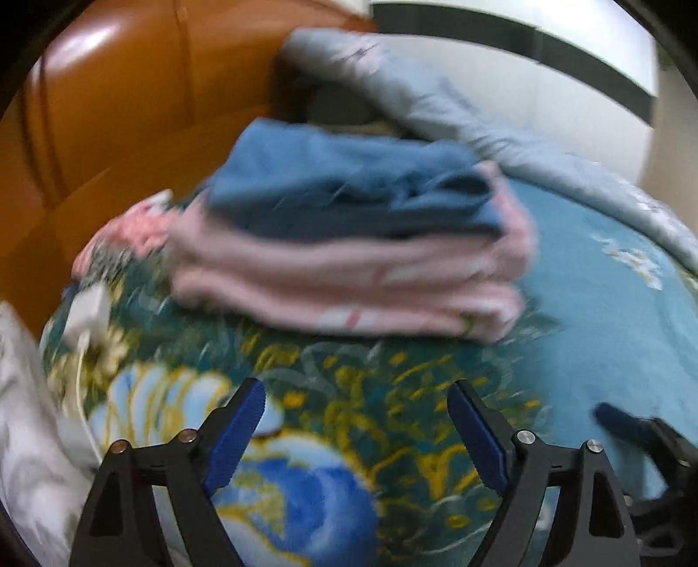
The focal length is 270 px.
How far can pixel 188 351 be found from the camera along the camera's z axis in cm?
15.5

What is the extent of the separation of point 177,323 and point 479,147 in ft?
1.86

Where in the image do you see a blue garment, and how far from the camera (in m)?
(349, 183), 0.130 m

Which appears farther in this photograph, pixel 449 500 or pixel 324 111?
pixel 324 111

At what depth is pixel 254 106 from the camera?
42.6 cm

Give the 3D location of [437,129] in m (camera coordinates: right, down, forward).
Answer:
(0.166, -0.347, 0.427)

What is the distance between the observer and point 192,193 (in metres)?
0.38

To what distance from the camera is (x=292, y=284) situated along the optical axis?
0.510ft

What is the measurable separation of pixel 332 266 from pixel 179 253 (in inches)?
4.49

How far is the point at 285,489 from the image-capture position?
0.333 ft

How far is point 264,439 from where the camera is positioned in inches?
4.70

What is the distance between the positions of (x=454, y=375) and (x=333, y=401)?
0.07m

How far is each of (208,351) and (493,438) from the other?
0.17 meters

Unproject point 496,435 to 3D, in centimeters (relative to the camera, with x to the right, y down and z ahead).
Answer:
(4.4, 4.0, 6.7)

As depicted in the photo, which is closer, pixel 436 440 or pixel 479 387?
pixel 436 440

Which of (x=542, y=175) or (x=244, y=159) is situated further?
(x=542, y=175)

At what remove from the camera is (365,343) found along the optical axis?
0.17m

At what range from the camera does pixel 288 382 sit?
146 millimetres
